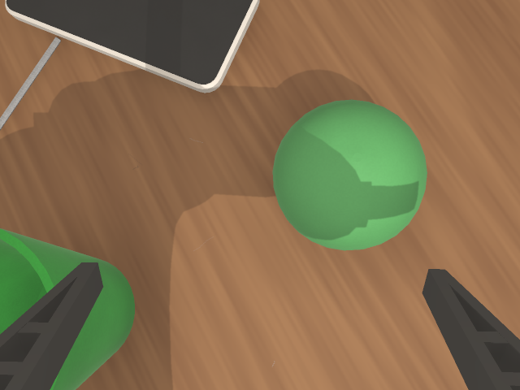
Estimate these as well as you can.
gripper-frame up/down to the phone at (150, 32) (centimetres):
4.2 up
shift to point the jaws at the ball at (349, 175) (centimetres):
3.2 right, 0.6 up
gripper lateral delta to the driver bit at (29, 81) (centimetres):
14.0 left
